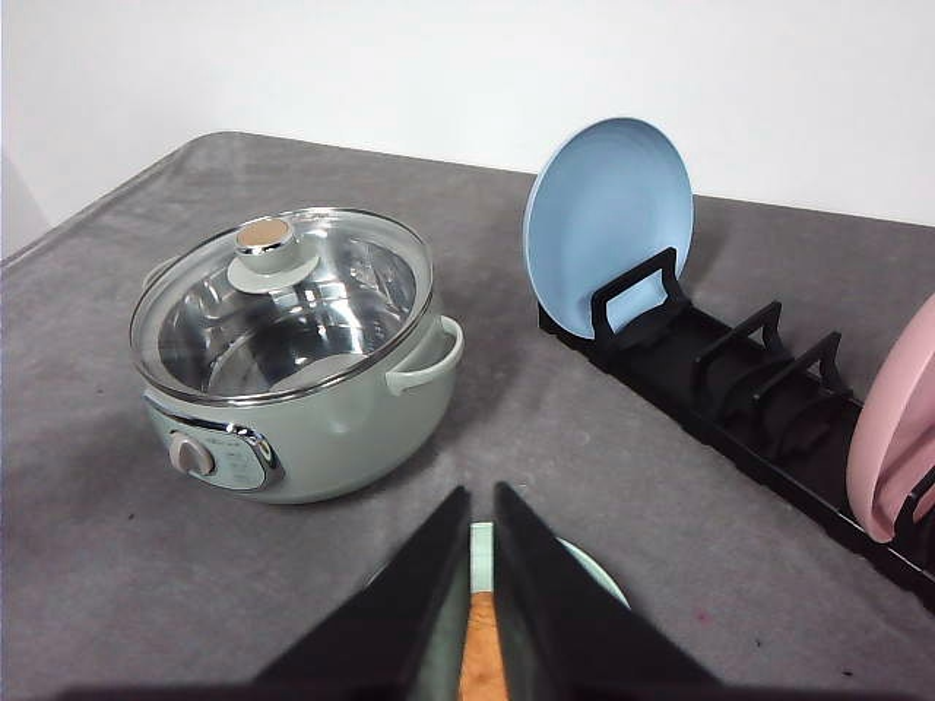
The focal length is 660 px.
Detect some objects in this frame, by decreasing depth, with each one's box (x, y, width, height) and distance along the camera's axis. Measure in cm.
electric cooking pot: [130, 207, 333, 295], 62.2 cm
light blue plate: [523, 118, 169, 221], 61.8 cm
black dish rack: [539, 248, 396, 364], 52.6 cm
pink plate: [847, 295, 88, 247], 44.4 cm

